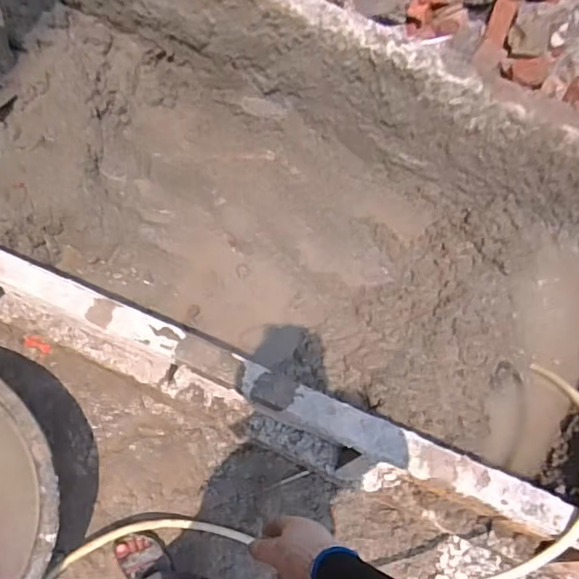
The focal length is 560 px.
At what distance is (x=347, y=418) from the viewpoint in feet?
3.694

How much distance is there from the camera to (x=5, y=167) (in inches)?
59.05

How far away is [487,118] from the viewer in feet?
5.460

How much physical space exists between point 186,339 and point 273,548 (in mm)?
580

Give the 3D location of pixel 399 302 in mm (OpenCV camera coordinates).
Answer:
(278, 54, 1633)

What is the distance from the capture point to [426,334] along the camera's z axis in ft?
5.137

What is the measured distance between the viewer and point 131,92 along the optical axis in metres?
1.800

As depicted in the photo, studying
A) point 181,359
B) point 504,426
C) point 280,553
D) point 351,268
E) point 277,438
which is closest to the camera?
point 280,553

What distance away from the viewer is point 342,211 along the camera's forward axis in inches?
71.76

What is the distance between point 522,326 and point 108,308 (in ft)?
3.740

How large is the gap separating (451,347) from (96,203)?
1015 mm

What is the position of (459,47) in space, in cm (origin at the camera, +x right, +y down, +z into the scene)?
(38.7, -56.2, 168.6)

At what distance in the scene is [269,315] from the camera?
1588 millimetres

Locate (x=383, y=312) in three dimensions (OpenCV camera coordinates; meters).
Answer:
(0.236, 0.079, 1.603)

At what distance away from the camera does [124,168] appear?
1664 millimetres

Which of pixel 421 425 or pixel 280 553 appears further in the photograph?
pixel 421 425

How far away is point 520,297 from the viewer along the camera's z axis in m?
1.721

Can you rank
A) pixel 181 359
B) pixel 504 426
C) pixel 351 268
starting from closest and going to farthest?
1. pixel 181 359
2. pixel 504 426
3. pixel 351 268

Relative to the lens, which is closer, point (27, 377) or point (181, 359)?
point (181, 359)

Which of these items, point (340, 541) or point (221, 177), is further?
point (221, 177)

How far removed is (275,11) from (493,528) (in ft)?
4.568

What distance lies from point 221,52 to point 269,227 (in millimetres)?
498

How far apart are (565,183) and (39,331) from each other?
1413 mm
